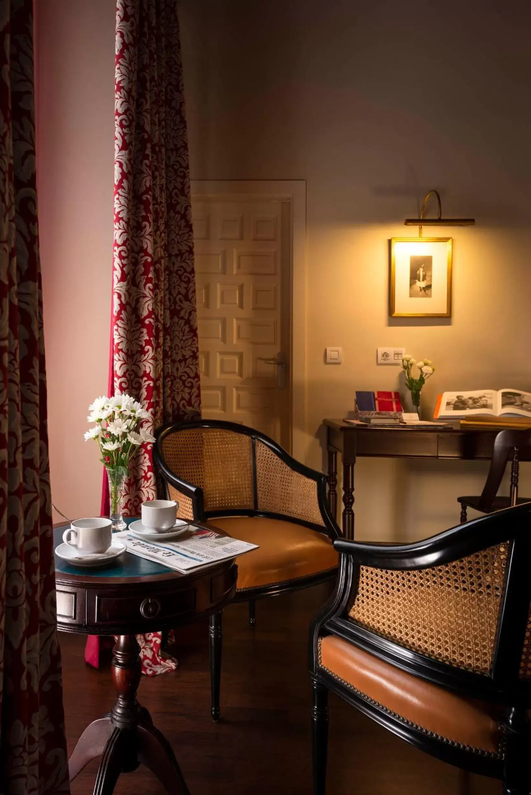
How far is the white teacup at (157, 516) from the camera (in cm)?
177.0
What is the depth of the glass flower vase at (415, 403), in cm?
365.2
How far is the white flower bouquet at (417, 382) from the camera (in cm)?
365.8
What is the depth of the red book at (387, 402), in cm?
361.9
